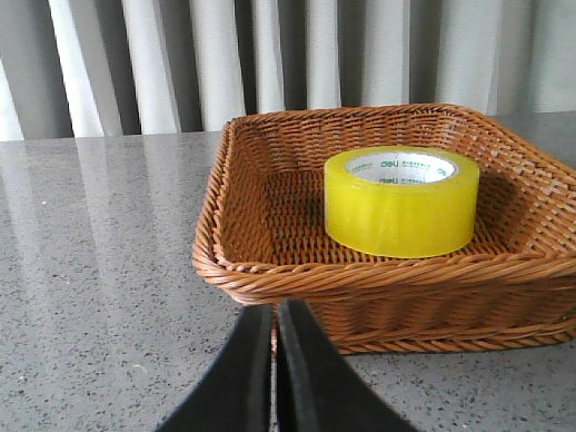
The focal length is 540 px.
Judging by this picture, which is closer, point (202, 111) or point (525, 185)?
point (525, 185)

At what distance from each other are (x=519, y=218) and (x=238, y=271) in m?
0.231

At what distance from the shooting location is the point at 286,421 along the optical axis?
9.1 centimetres

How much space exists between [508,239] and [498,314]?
0.433 ft

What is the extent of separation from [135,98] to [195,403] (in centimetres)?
75.7

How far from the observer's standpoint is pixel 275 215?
18.14 inches

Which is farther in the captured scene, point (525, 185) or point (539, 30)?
point (539, 30)

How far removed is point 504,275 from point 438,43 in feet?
1.918

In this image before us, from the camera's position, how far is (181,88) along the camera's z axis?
2.491 feet

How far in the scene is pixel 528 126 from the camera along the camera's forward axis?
72.1 centimetres

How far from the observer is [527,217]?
15.14 inches

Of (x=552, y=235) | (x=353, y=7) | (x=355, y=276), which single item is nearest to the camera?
(x=355, y=276)

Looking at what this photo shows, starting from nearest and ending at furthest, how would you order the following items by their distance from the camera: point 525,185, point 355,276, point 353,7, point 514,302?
1. point 355,276
2. point 514,302
3. point 525,185
4. point 353,7

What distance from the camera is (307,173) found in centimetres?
55.2

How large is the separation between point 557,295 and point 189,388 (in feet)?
0.625

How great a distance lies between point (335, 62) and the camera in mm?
740

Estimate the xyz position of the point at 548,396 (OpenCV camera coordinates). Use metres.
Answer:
(0.126, 0.087, 0.269)

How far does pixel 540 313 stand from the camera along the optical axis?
283 millimetres

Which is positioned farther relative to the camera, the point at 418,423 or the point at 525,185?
the point at 525,185

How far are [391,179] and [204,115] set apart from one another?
0.413 meters

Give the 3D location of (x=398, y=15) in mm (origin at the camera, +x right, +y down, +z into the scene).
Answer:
(144, -261, 707)

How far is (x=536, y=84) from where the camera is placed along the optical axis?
78.0cm

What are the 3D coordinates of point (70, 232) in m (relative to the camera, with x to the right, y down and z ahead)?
(-0.187, 0.014, 0.470)
